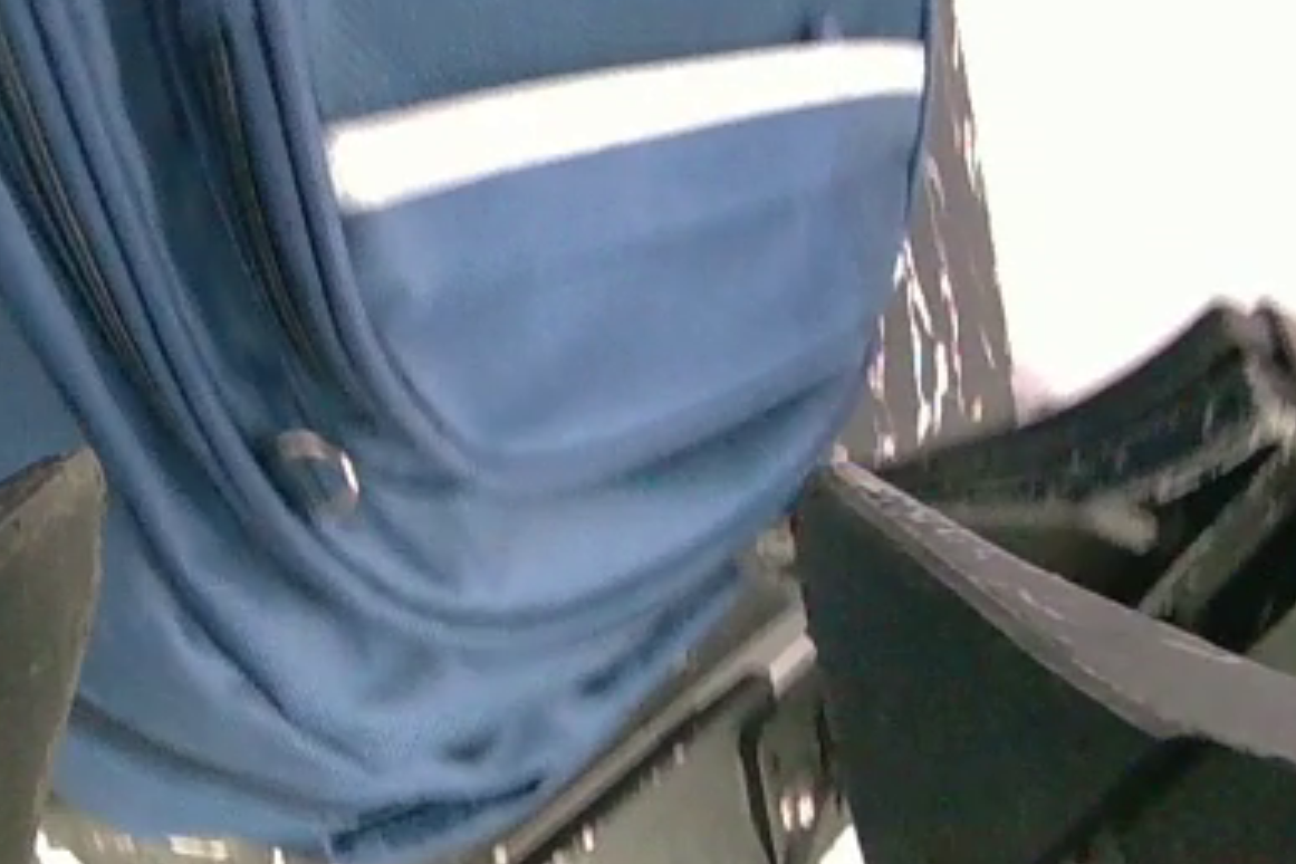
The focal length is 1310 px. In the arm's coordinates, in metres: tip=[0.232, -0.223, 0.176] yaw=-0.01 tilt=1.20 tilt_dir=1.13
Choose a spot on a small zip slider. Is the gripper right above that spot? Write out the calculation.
Small zip slider: at (309, 473)
Where the gripper would land: (139, 483)
Error right in the image ~ 0.022 m
Error up in the image ~ 0.001 m
Image right, in the arm's axes = (cos(yaw), sin(yaw)) = (cos(-0.01), sin(-0.01)) = (1.000, -0.010)
Image up, in the arm's axes = (-sin(yaw), cos(yaw)) = (0.010, 1.000)
Move = error right * image right + error up * image up = 0.022 * (1.000, -0.010) + 0.001 * (0.010, 1.000) = (0.022, 0.001) m
New position = tip + move = (0.232, -0.223) + (0.022, 0.001) = (0.254, -0.222) m
Distance to move = sqrt(0.022**2 + 0.001**2) = 0.022 m
Lined up (within 0.02 m)? 0.022 >= 0.02, so no
